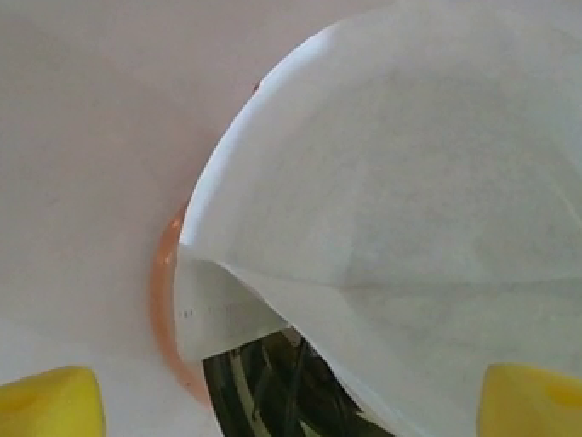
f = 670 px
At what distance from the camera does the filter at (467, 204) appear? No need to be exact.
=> Close to 17 cm.
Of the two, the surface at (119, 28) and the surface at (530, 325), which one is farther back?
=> The surface at (119, 28) is the farther one.
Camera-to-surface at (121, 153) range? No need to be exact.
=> Estimated at 28 cm.
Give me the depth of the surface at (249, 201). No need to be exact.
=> Estimated at 12 cm.
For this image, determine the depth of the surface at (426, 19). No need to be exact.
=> 13 cm or so.
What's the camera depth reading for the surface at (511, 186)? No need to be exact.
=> Around 16 cm.
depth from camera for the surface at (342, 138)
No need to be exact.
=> It's about 14 cm away.
